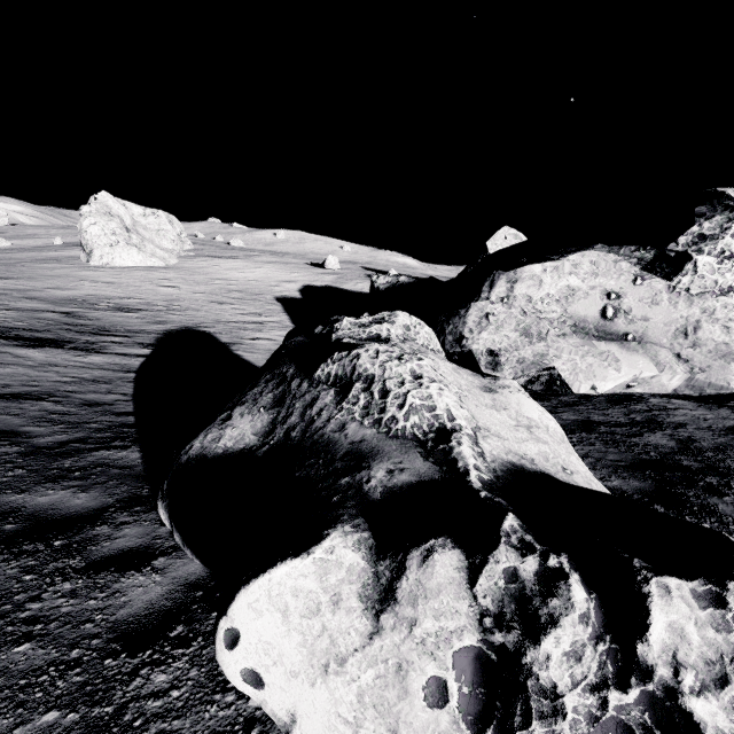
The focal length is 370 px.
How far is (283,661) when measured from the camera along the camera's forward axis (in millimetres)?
2123

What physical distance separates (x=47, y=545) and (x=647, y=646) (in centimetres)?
522

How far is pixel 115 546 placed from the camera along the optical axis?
4023 mm

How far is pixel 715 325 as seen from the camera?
11.3 m

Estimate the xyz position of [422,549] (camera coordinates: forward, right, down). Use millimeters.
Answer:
(2115, 321, 1054)

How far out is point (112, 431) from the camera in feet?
24.5

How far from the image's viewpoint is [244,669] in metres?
2.20

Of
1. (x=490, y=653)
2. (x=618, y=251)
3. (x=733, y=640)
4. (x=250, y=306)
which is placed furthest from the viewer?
(x=250, y=306)

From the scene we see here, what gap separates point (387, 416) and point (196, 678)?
2.46 meters

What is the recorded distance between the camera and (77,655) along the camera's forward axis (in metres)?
2.80

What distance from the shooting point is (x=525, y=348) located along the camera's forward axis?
13.3m

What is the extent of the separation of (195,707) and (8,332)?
19137 mm

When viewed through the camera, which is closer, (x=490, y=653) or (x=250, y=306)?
(x=490, y=653)

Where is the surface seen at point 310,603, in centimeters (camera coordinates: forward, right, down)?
(217, -34, 140)

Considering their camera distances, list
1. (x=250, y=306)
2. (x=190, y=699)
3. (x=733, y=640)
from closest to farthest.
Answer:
1. (x=733, y=640)
2. (x=190, y=699)
3. (x=250, y=306)

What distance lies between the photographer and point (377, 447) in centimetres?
319

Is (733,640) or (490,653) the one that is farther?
(490,653)

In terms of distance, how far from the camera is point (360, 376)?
3.86 m

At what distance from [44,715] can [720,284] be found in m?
16.5

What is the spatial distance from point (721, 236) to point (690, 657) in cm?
1486

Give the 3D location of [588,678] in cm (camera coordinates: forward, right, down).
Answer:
(160, 97, 136)

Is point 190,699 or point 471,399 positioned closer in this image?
point 190,699

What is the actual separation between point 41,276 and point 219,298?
1350 cm
